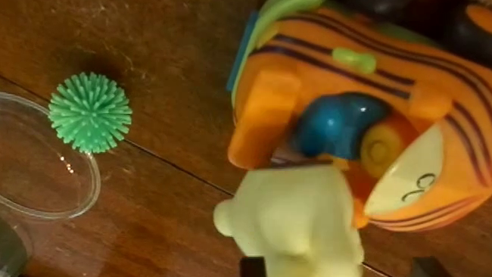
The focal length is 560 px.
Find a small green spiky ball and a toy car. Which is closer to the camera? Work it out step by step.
Small green spiky ball: at (89, 112), depth: about 26.2 cm
Toy car: at (382, 101), depth: about 20.2 cm
Compare the depths: 20.2 < 26.2
Closer to the camera: toy car
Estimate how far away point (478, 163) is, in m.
0.201
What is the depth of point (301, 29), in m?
0.198
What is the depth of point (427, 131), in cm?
19.2
